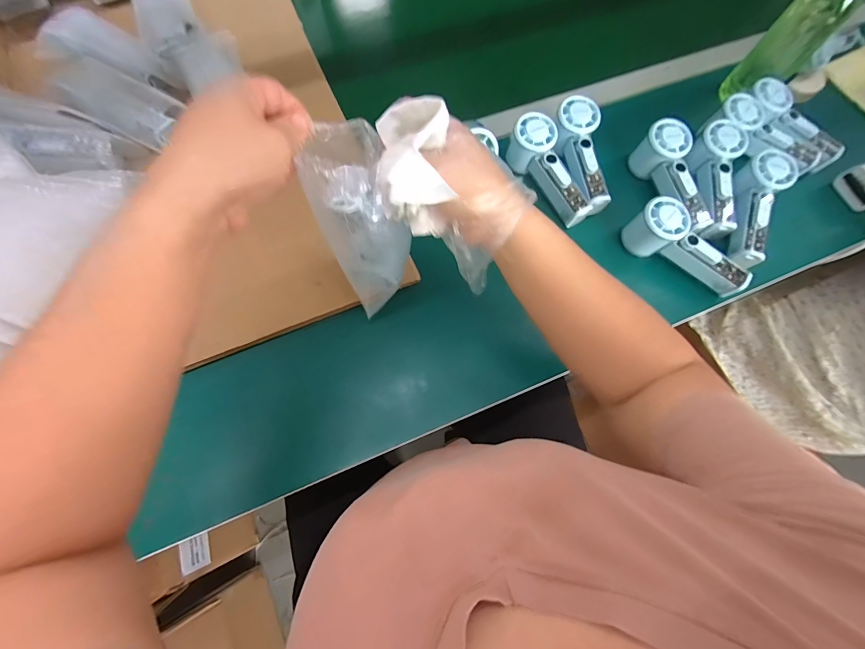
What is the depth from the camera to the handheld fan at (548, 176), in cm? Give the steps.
Edge pixels: (521, 116), (569, 228)
True size parallel to the image plane ≈ 16.5 cm
Size in the image = sqrt((569 - 521)^2 + (228 - 116)^2) = 122 px
Focal length ≈ 370 px
Distance from the camera = focal length * true size / size in the image = 370 * 16.5 / 122 = 50.0 cm
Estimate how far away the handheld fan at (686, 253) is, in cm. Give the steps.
Edge pixels: (645, 204), (735, 294)
True size parallel to the image plane ≈ 16.1 cm
Size in the image = sqrt((735 - 645)^2 + (294 - 204)^2) = 127 px
Distance from the camera = focal length * true size / size in the image = 370 * 16.1 / 127 = 46.9 cm
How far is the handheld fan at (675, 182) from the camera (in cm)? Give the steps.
Edge pixels: (636, 147), (712, 222)
True size parallel to the image plane ≈ 14.3 cm
Size in the image = sqrt((712 - 636)^2 + (222 - 147)^2) = 107 px
Distance from the camera = focal length * true size / size in the image = 370 * 14.3 / 107 = 49.4 cm
